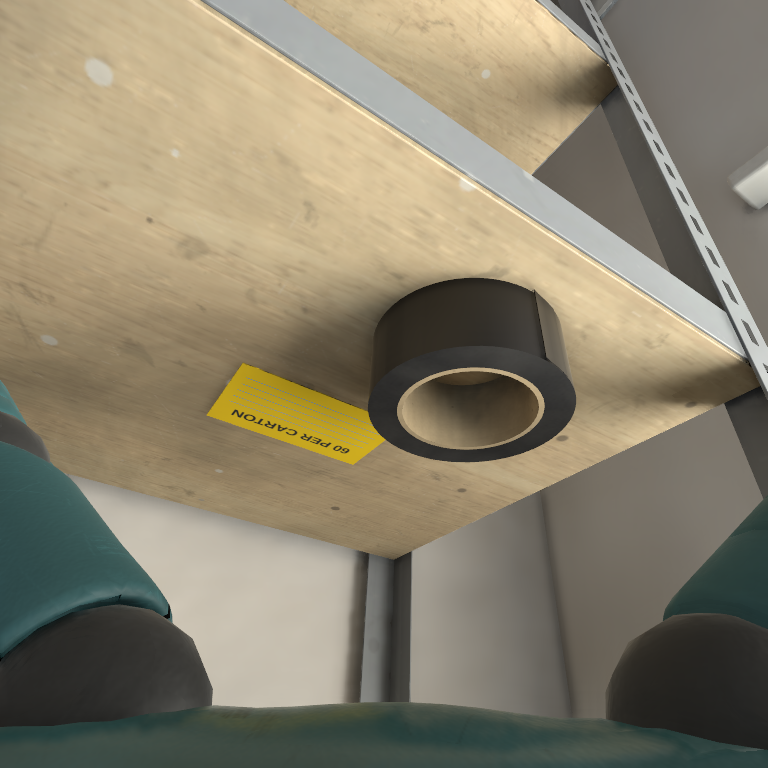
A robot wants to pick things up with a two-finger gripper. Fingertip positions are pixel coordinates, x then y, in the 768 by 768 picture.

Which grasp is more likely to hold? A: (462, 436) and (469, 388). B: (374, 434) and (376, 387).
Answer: A

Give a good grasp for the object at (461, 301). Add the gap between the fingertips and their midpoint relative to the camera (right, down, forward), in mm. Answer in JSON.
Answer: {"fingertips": [[346, 397], [447, 376]], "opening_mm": 68, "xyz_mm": [7, 2, 336]}

